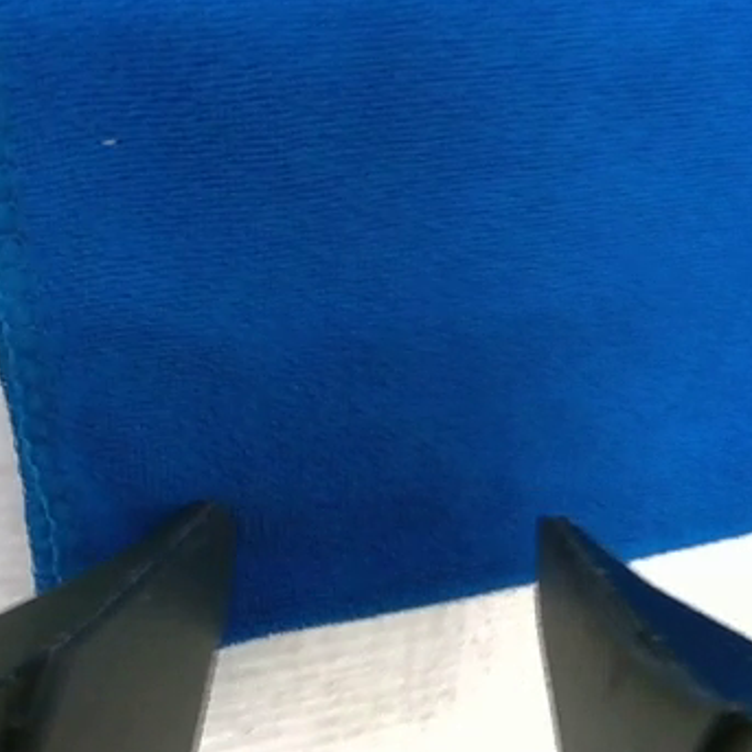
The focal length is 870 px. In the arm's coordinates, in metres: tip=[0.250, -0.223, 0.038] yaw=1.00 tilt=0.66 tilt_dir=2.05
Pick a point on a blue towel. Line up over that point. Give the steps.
Blue towel: at (408, 224)
Spot straight below the gripper: (363, 510)
Error right in the image ≈ 0.009 m
Error up in the image ≈ 0.051 m
Image right, in the arm's axes = (cos(yaw), sin(yaw)) = (cos(1.00), sin(1.00)) = (0.540, 0.841)
Image up, in the arm's axes = (-sin(yaw), cos(yaw)) = (-0.841, 0.540)
Move = error right · image right + error up · image up = 0.009 · (0.540, 0.841) + 0.051 · (-0.841, 0.540) = (-0.038, 0.035) m
Target = tip + move = (0.250, -0.223) + (-0.038, 0.035) = (0.212, -0.188) m
Length of the move = √((-0.038)² + 0.035²) = 0.052 m
Already lined up (within 0.02 m)? 0.052 ≥ 0.02, so no
